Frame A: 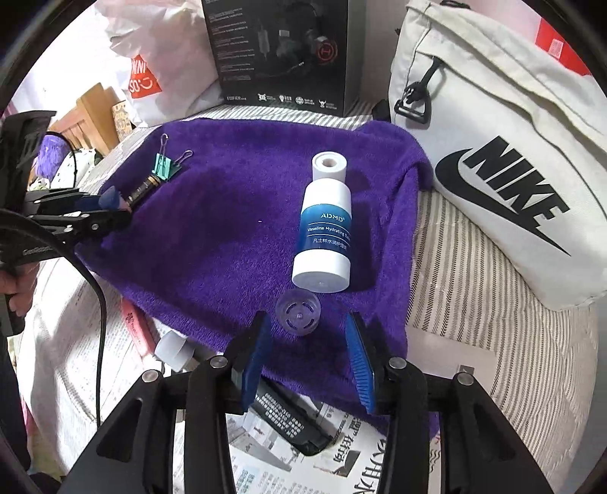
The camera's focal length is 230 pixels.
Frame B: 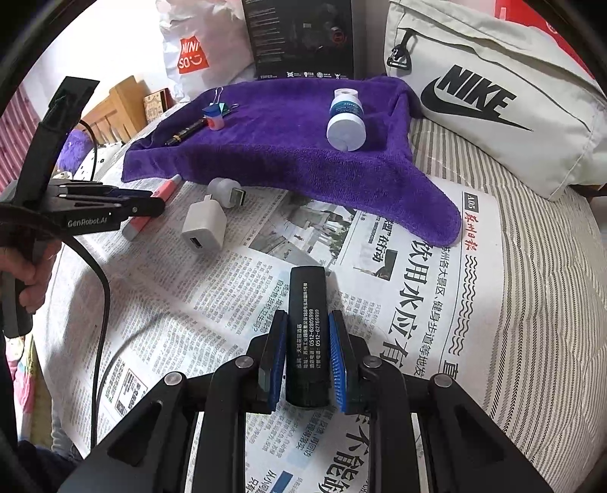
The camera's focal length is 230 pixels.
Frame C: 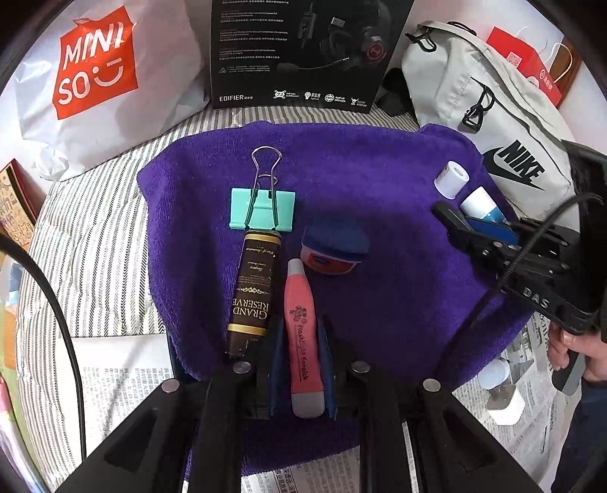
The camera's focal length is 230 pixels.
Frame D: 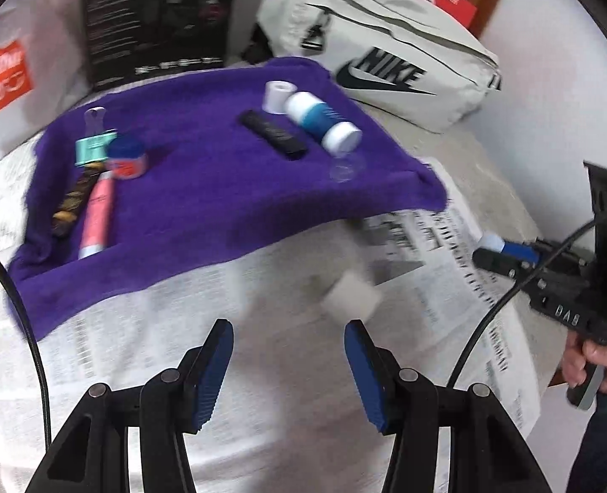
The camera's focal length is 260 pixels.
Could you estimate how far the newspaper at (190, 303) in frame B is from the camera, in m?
0.138

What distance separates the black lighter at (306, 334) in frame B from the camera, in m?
0.108

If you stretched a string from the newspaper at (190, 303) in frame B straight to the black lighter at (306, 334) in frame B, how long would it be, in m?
0.083

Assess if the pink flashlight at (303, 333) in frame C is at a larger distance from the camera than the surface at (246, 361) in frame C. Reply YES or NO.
YES

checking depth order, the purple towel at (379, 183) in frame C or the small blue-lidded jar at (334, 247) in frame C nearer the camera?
small blue-lidded jar

